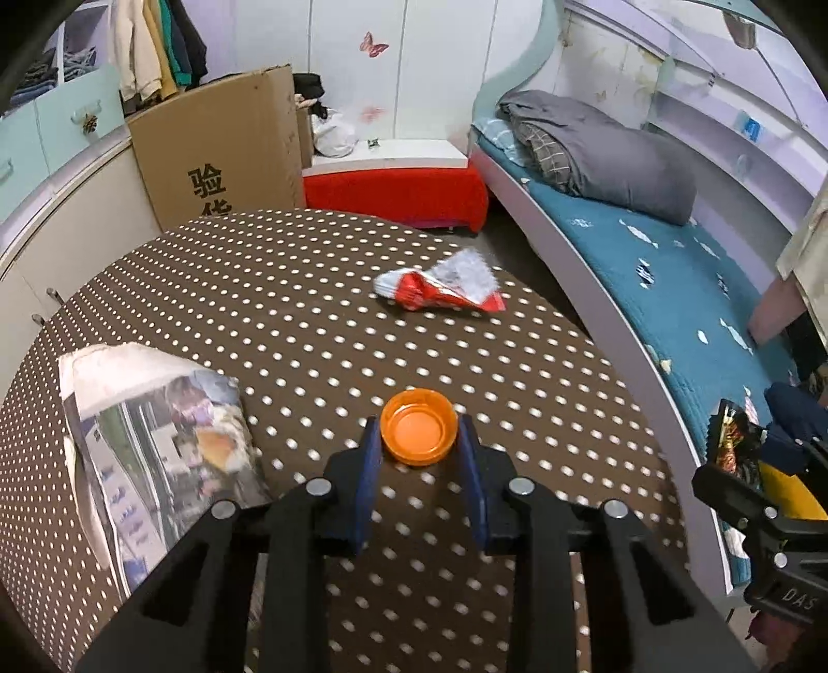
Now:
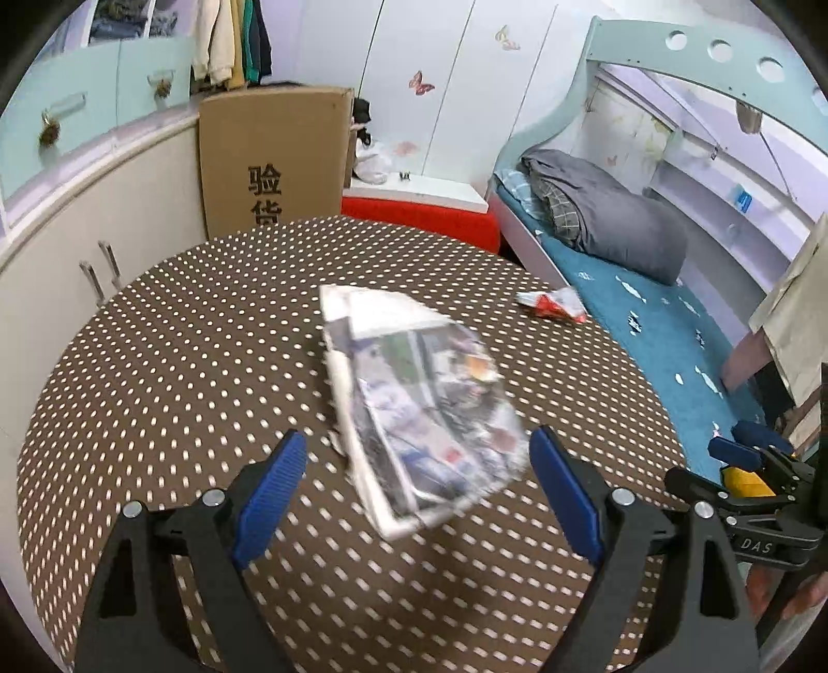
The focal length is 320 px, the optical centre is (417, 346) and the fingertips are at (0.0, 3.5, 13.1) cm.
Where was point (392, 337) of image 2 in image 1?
[109, 414]
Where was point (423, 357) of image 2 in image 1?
[141, 437]
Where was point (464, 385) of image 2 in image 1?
[196, 477]
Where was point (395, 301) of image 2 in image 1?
[117, 361]
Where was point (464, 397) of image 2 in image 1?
[192, 497]
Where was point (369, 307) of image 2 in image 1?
[92, 375]
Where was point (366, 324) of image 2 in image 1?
[88, 399]
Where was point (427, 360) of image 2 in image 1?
[146, 440]
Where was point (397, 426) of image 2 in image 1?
[125, 527]
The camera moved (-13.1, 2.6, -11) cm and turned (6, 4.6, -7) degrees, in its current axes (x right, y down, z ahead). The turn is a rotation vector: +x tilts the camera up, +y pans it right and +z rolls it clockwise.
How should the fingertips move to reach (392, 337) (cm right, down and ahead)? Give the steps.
In image 1: (109, 414)
Lens distortion: too large to triangulate
Depth ≈ 18.4 cm
Right of the camera = (x - centre x) · depth / focal length = (392 - 417) · 18.4 / 320 = -1.4 cm
Down from the camera = (y - centre y) · depth / focal length = (337 - 346) · 18.4 / 320 = -0.5 cm
From the fingertips = (right, down, depth) - fingertips = (-1.4, -0.5, 18.4) - (0.0, 3.5, 13.1) = (-1.4, -4.0, 5.3) cm
Between the fingers? no
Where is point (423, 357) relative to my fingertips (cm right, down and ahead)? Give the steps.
In image 1: (141, 437)
Lens distortion: too large to triangulate
Depth ≈ 18.8 cm
Right of the camera = (x - centre x) · depth / focal length = (423 - 417) · 18.8 / 320 = 0.4 cm
Down from the camera = (y - centre y) · depth / focal length = (357 - 346) · 18.8 / 320 = 0.6 cm
From the fingertips = (right, down, depth) - fingertips = (0.4, 0.6, 18.8) - (0.0, 3.5, 13.1) = (0.4, -2.9, 5.7) cm
Between the fingers? no
